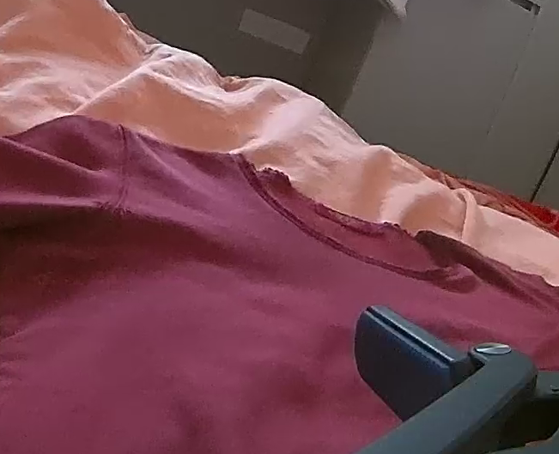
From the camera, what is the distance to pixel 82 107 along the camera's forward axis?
43.2 centimetres

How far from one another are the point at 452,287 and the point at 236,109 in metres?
0.252

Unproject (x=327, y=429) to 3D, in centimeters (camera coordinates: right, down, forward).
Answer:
(2.0, 7.8, 23.8)

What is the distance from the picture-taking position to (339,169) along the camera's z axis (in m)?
0.543

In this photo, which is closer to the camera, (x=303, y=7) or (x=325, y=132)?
(x=325, y=132)

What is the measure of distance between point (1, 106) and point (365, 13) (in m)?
1.534

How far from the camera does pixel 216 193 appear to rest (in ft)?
1.344

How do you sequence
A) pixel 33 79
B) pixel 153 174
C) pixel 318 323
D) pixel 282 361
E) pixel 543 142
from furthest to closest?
pixel 543 142
pixel 33 79
pixel 153 174
pixel 318 323
pixel 282 361

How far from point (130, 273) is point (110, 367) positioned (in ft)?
0.272

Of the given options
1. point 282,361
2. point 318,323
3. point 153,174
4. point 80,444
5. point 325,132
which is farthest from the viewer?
point 325,132

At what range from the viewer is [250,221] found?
390 mm

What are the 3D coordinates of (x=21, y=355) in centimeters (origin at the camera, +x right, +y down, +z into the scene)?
(-9.2, 4.9, 21.9)

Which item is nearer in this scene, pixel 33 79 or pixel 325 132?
pixel 33 79

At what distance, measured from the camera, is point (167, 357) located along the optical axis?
0.246 metres

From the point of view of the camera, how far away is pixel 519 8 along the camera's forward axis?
1.683 meters

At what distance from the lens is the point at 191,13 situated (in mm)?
2073

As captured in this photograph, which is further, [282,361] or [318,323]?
[318,323]

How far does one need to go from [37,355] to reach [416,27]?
1.629 metres

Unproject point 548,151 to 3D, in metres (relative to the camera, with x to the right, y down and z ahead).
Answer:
(0.855, -0.213, 1.887)

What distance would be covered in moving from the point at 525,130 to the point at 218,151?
1.616 meters

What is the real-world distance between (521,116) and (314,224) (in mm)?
1598

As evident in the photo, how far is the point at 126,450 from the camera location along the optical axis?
0.189m

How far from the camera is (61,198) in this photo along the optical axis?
0.317m
